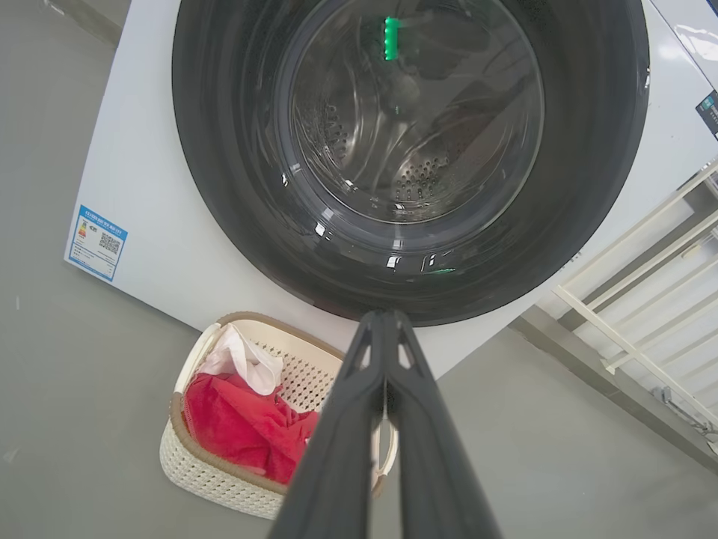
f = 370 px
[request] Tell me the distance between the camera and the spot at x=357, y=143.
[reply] Around 18.0 inches.
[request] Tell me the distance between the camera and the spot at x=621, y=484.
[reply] Around 43.1 inches.
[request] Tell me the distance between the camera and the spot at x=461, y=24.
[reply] Around 13.8 inches.
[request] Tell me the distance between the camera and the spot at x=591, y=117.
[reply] Around 13.3 inches.
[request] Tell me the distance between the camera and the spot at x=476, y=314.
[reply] Around 18.6 inches.
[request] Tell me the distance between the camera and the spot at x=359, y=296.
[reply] Around 19.0 inches.
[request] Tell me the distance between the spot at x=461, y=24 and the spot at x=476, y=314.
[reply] Somewhere around 13.2 inches.
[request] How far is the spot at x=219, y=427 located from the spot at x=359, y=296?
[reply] The distance is about 9.1 inches.
